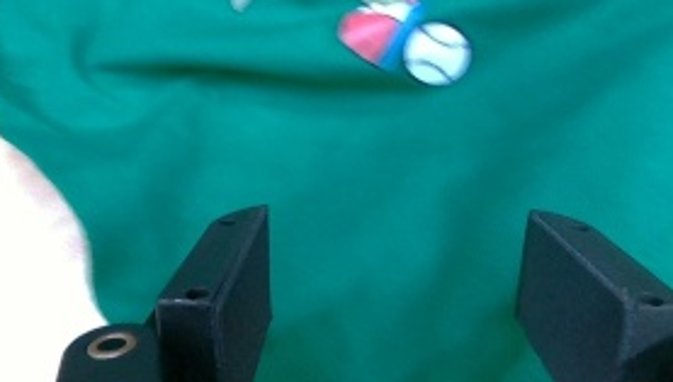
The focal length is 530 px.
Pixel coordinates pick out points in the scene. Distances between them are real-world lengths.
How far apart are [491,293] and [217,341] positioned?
64 mm

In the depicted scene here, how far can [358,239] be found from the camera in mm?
137

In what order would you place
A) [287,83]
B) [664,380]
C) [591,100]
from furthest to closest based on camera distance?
[287,83] → [591,100] → [664,380]

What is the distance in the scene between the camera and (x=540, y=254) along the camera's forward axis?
0.298ft

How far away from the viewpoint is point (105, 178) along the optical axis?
5.92 inches

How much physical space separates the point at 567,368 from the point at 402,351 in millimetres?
48

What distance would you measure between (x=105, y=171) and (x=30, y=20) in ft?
0.223

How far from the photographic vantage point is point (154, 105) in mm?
160

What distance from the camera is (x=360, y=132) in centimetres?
15.2

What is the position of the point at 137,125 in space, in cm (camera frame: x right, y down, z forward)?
(-5.9, -1.9, 15.7)

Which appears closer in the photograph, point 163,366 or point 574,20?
point 163,366

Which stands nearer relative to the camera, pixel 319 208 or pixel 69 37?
pixel 319 208

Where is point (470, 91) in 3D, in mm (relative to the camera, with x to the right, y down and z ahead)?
(38, -28, 151)

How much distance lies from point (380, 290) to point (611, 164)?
0.063 m

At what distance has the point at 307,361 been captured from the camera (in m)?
0.124

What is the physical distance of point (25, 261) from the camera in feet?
0.476

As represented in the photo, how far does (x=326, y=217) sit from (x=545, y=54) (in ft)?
0.254

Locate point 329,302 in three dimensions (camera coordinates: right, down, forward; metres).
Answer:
(-0.002, 0.027, 0.127)

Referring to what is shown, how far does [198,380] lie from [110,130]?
10.9cm

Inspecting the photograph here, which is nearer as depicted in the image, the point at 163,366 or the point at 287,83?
the point at 163,366

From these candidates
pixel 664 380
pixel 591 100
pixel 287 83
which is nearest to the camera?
pixel 664 380

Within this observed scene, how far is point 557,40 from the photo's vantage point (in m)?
0.149

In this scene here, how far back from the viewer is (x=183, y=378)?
69 mm
